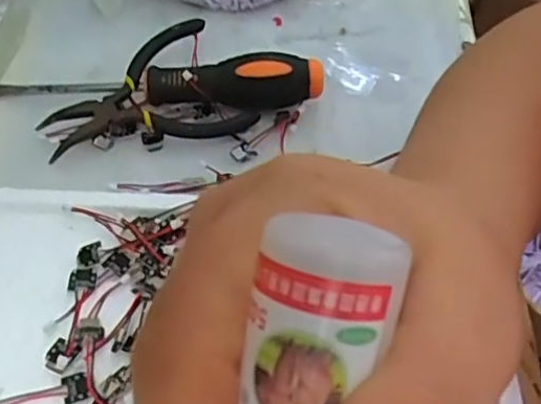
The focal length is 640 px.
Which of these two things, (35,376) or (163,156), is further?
(163,156)

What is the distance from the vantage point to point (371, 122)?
1.299 ft

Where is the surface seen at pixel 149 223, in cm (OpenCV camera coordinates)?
(-6.0, 1.1, 31.7)

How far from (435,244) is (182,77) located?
10.78 inches

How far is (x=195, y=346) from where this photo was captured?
0.335 ft

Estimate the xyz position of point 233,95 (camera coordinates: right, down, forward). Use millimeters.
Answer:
(-22, -62, 376)

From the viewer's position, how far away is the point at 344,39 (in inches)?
17.15

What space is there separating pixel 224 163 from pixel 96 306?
0.371 feet

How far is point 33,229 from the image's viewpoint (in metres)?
0.31

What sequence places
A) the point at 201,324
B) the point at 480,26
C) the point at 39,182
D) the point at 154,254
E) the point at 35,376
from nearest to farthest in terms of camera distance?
the point at 201,324 < the point at 35,376 < the point at 154,254 < the point at 39,182 < the point at 480,26

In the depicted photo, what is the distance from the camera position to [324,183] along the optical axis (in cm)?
12.1

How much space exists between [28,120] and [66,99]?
0.03 metres

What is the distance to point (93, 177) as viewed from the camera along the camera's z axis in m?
0.36

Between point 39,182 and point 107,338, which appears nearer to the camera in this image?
point 107,338

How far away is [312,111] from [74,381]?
0.21 m

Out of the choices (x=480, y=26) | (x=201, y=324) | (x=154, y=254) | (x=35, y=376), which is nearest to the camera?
(x=201, y=324)

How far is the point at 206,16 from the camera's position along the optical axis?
44.0 cm

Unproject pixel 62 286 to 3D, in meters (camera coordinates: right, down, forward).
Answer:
(-0.095, 0.039, 0.294)

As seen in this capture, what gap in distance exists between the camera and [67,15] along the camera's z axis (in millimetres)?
430

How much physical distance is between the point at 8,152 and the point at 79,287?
11.4 centimetres

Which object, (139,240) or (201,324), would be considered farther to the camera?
(139,240)

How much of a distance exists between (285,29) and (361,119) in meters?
0.09

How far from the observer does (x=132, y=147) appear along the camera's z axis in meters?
0.37
